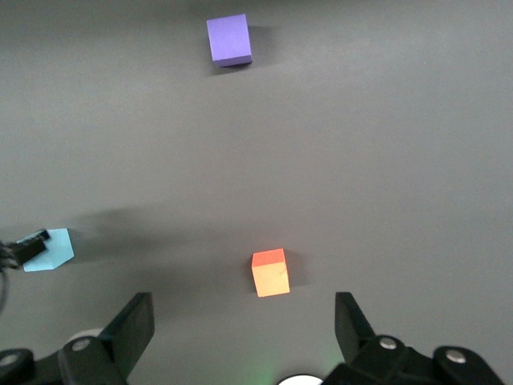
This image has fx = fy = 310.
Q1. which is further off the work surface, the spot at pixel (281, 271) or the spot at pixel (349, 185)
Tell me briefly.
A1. It's the spot at pixel (281, 271).

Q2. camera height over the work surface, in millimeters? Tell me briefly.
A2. It's 577 mm up.

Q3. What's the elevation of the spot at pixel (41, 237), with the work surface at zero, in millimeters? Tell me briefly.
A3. It's 56 mm up.

